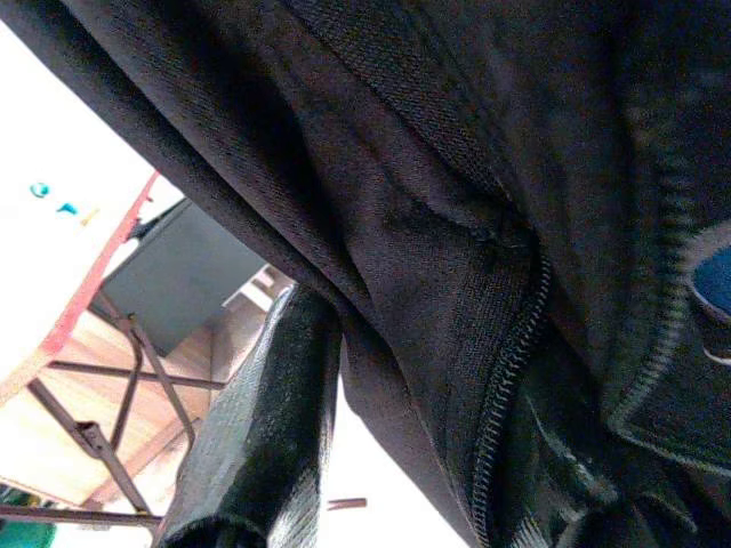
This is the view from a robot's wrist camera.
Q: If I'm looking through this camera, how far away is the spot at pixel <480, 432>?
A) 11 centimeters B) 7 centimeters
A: B
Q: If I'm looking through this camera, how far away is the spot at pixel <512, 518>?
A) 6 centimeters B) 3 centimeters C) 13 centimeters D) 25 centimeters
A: A
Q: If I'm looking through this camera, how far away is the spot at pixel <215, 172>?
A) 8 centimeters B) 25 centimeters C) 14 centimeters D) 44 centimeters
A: A
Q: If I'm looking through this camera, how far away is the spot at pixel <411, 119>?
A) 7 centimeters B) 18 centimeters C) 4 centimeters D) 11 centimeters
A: A
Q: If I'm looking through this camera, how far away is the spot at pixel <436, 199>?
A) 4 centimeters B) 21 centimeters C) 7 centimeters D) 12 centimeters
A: C
